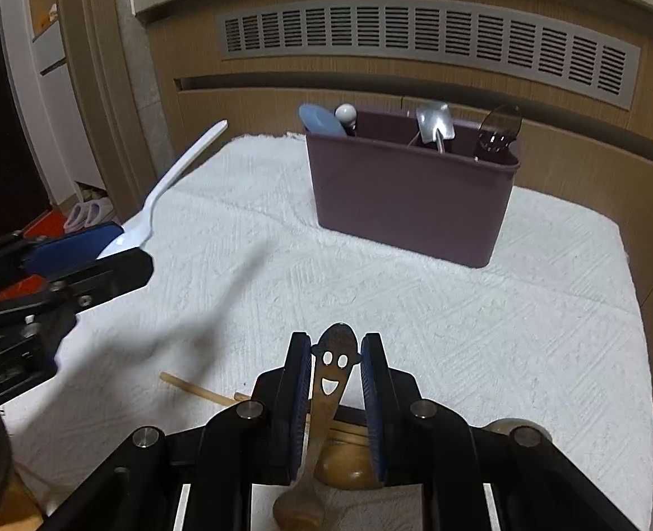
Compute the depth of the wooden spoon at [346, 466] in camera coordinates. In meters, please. It's roughly 0.170m from the lens.
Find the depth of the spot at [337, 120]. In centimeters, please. That's 29.4cm.
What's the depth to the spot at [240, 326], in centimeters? 26.2cm or so.
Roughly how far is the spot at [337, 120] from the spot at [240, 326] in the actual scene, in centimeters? Roughly 19.7cm.
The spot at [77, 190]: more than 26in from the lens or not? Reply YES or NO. YES
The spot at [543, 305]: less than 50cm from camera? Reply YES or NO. YES
